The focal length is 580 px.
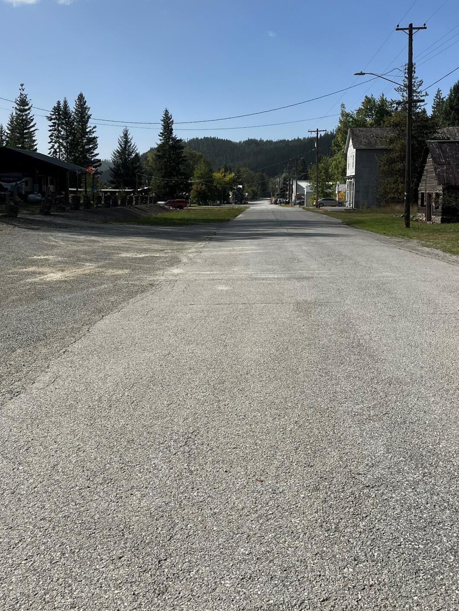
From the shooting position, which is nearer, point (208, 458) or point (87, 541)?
point (87, 541)

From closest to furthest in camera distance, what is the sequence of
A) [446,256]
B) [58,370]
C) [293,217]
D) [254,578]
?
[254,578] → [58,370] → [446,256] → [293,217]

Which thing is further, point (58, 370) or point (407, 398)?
point (58, 370)

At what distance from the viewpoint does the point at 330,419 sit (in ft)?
14.5

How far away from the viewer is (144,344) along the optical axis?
266 inches

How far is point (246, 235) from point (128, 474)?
78.3 feet

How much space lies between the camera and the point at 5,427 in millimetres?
4302

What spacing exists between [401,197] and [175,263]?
47973mm

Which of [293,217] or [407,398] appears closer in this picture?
[407,398]

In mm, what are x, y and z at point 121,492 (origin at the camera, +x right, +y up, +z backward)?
(-605, -1042, -3313)

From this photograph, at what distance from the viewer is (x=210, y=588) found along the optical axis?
2.53m

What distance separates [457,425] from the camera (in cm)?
430

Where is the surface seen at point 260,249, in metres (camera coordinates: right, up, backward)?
(1.06, 1.95, -19.85)

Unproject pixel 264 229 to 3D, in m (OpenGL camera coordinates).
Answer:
(1.94, 4.26, -32.06)

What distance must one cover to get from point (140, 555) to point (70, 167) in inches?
1773

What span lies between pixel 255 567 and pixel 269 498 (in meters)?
0.62

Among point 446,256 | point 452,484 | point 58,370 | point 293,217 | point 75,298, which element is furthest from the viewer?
point 293,217

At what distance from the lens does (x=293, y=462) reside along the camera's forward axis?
3691 mm

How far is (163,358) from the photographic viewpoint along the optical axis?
6.15 metres

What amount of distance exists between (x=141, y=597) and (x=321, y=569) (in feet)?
2.57

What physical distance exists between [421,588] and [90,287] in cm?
966

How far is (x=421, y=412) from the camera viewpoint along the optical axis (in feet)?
15.0

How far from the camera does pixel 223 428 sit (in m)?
4.25
